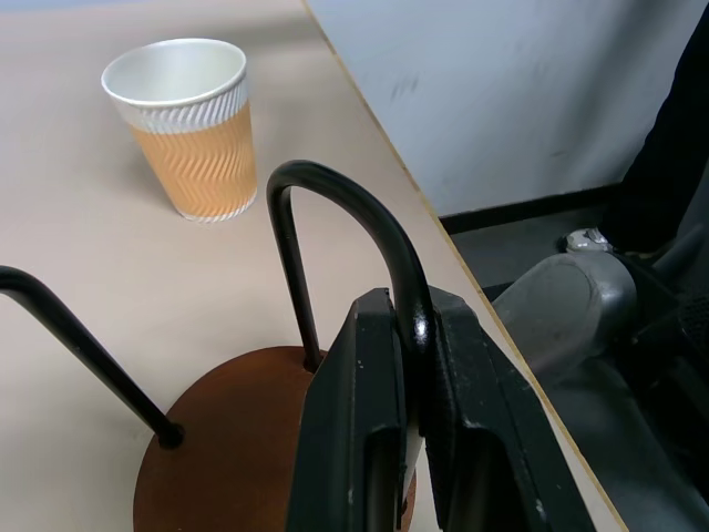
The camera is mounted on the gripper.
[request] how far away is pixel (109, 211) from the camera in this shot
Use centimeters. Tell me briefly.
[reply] Its depth is about 27.7 centimeters.
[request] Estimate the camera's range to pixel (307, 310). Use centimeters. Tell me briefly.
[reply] 16.0 centimeters from the camera.
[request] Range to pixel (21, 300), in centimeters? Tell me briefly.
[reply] About 9.9 centimeters.
